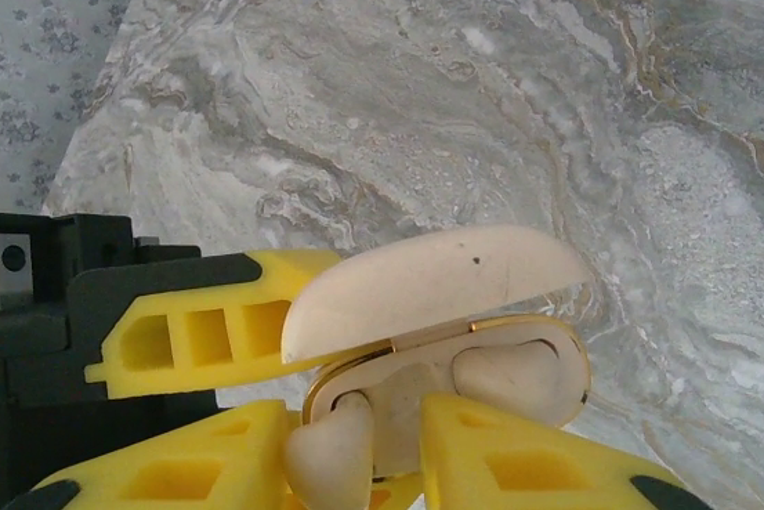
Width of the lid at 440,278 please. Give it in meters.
0.015 m
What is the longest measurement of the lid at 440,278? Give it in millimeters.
47 mm
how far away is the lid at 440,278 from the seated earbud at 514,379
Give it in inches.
1.0 in
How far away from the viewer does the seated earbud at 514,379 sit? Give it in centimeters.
9.4 cm
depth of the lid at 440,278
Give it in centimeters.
8.5 cm
